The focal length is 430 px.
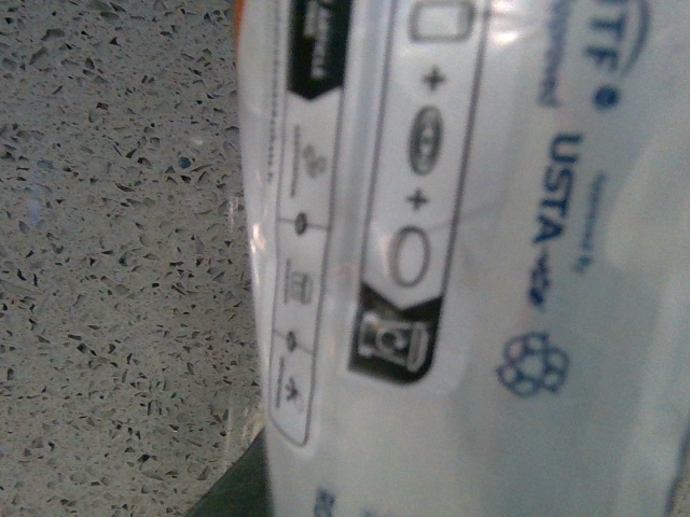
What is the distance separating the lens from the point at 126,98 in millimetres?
100

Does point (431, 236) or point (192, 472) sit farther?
point (192, 472)

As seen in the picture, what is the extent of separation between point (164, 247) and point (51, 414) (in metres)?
0.05

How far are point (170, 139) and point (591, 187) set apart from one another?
0.09 m

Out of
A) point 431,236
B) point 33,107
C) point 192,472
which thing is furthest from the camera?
point 192,472

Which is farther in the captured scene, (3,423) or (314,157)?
(3,423)

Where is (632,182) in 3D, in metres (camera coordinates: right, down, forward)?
(0.033, -0.009, 0.048)

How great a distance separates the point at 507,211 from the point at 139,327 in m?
0.10

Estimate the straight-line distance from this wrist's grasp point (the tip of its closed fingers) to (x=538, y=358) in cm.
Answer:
5.4

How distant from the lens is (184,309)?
0.364 feet

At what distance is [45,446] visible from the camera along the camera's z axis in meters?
0.11

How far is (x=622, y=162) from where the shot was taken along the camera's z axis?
48 mm

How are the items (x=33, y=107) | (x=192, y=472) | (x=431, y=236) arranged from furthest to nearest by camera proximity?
(x=192, y=472) → (x=33, y=107) → (x=431, y=236)

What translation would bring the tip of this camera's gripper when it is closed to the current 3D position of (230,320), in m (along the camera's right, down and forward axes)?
(-0.039, -0.007, 0.014)

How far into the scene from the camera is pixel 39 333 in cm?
10.2

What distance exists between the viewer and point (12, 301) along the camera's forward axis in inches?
3.91

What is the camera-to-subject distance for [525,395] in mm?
51

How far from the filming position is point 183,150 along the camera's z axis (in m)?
0.10

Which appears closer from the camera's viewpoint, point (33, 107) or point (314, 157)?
point (314, 157)

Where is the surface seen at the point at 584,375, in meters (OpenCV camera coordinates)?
(0.028, 0.013, 0.051)

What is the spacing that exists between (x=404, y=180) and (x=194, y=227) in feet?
0.24

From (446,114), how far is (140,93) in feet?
0.27

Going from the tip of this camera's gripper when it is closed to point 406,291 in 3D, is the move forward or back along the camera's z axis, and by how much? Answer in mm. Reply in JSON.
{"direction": "back", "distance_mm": 49}

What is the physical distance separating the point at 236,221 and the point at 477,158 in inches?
2.99

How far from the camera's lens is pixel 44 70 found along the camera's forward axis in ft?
0.31

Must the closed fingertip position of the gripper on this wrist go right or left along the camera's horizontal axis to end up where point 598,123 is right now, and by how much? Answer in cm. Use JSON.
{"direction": "right", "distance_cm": 2.0}

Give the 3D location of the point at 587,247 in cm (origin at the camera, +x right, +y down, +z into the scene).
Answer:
(2.7, -0.2, 4.8)
